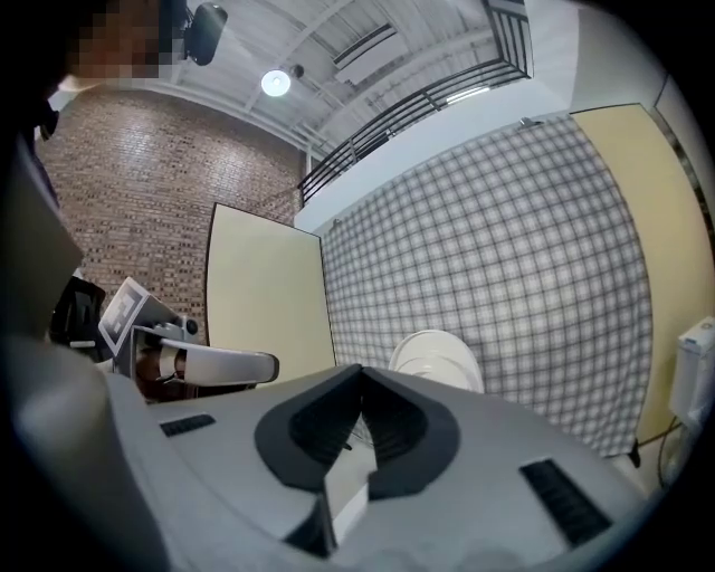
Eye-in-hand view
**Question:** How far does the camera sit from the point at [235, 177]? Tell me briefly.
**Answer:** About 225.3 centimetres.

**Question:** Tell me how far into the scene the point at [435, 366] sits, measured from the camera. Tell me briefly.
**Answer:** Looks like 48.9 centimetres.

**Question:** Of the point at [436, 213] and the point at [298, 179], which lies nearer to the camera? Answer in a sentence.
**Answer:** The point at [436, 213] sits closer.

